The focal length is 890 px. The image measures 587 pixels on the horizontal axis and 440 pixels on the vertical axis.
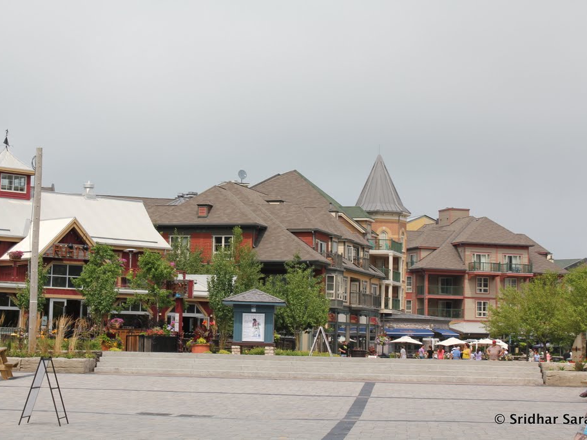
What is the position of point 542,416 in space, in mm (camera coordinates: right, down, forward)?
(4616, 3648, 16626)

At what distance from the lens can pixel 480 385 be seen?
2672 centimetres

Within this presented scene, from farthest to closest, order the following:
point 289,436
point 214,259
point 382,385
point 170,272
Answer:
point 214,259 > point 170,272 > point 382,385 > point 289,436

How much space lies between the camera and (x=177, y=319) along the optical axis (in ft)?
150

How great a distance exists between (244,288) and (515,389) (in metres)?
27.1

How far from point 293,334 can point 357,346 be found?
14706mm

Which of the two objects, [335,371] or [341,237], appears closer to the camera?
[335,371]

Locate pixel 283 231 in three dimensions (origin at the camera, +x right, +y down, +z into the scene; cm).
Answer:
(-69, 78, 5962)

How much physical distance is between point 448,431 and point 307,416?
9.85ft

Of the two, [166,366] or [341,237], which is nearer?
[166,366]

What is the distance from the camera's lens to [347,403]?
61.9ft

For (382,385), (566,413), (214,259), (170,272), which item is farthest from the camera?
(214,259)

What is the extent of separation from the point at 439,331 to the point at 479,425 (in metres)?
61.8

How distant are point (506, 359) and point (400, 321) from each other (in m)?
32.5

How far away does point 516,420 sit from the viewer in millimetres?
15882

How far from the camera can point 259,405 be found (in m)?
18.0

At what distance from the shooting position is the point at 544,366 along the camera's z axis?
27920 mm

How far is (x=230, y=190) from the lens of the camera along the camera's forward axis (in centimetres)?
6476

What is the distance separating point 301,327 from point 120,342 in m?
17.3

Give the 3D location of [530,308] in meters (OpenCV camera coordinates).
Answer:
(17.09, 6.41, 64.55)

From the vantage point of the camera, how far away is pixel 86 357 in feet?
93.6

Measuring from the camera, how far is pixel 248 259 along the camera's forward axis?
52532 mm

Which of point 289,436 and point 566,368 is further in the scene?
point 566,368
